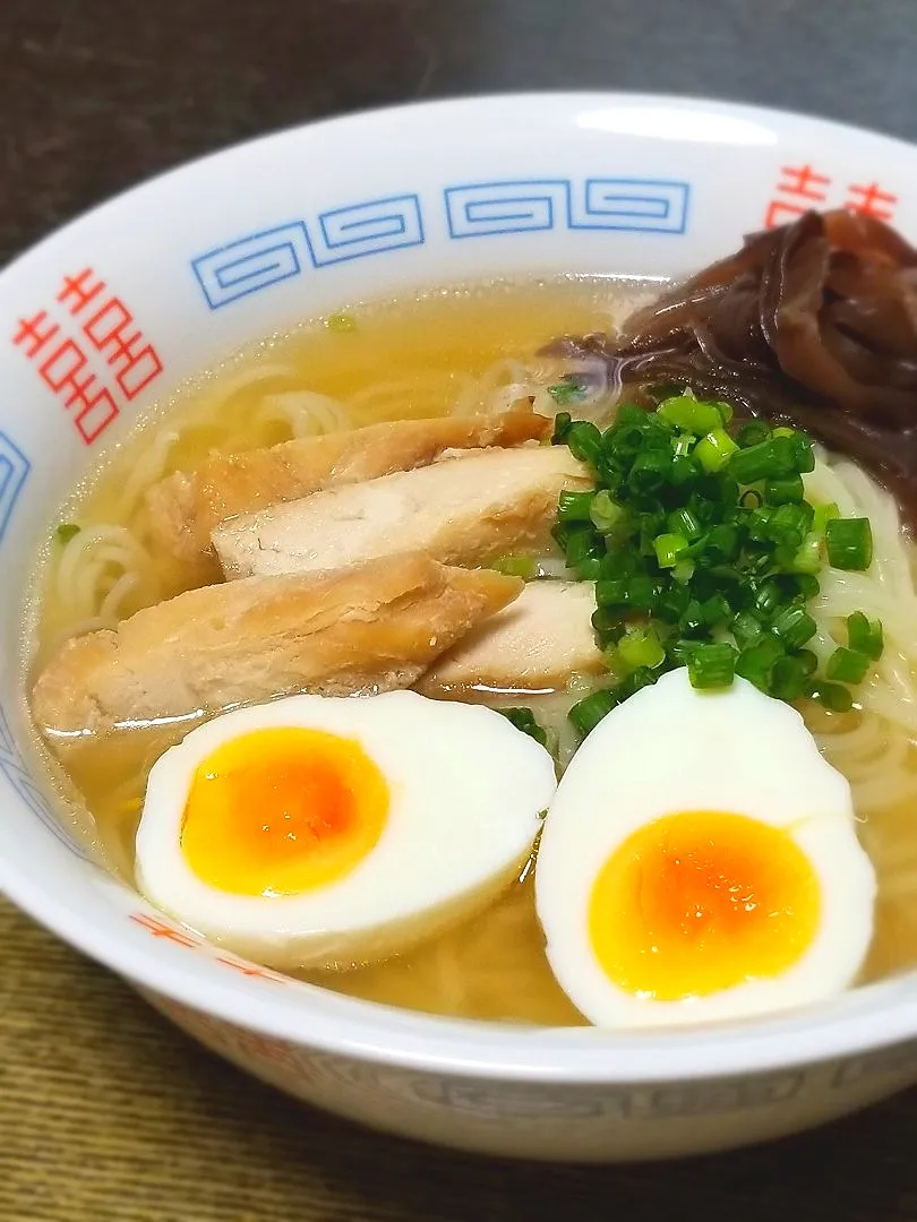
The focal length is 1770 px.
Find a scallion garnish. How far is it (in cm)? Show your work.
Position in the image: (708, 554)
Edge pixels: (566, 413), (842, 708)
Apparent size = sqrt((842 - 566)^2 + (708 - 413)^2) = 404 px
Real size ≈ 5.8 cm
Distance from the camera = focal length * real size / apparent size = 1770 * 5.8 / 404 = 25.4 cm
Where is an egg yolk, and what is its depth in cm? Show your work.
Position in the image: (703, 905)
Edge pixels: (591, 932), (815, 879)
Apparent size = sqrt((815 - 591)^2 + (932 - 879)^2) = 230 px
Real size ≈ 2.8 cm
Distance from the camera = focal length * real size / apparent size = 1770 * 2.8 / 230 = 21.5 cm
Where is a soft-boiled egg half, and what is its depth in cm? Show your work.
Position in the image: (339, 824)
Edge pixels: (137, 857), (555, 783)
Apparent size = sqrt((555 - 137)^2 + (857 - 783)^2) = 424 px
Real size ≈ 5.4 cm
Distance from the camera = focal length * real size / apparent size = 1770 * 5.4 / 424 = 22.5 cm
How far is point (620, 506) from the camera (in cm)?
25.5
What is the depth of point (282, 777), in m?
0.225
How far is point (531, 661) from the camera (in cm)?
25.5
